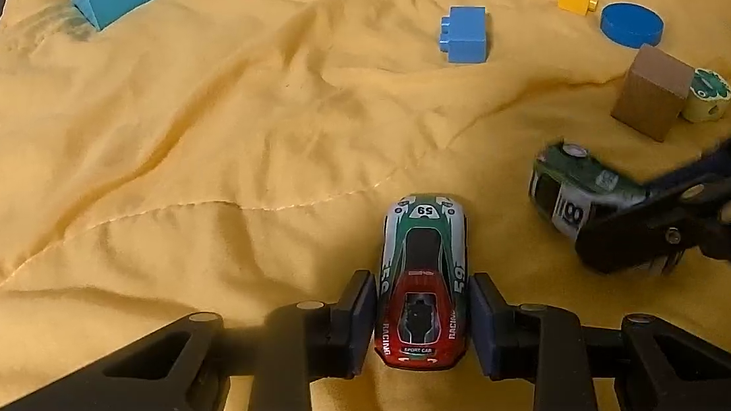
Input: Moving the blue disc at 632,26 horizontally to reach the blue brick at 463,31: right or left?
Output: Left
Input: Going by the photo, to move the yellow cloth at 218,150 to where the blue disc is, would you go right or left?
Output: Right
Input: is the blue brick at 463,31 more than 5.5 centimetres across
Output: No
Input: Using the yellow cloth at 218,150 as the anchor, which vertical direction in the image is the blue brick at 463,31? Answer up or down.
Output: Up
